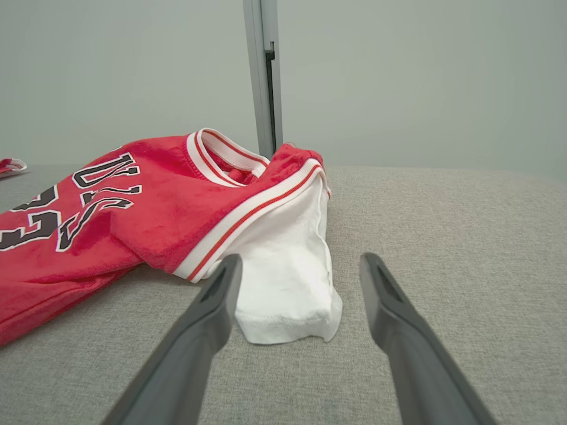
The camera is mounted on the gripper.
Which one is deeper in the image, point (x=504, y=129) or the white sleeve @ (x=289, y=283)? Point (x=504, y=129).
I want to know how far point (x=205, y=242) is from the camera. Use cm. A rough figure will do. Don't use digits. Twenty centimetres.
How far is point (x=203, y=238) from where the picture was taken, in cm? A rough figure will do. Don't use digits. Twenty centimetres.
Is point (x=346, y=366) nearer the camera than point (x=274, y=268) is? Yes.
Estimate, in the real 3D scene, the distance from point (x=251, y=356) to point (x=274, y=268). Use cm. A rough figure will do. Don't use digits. Five centimetres.
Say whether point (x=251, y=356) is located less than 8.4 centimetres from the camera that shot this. No.
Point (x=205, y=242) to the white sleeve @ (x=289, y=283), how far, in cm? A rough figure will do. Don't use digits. Six centimetres.
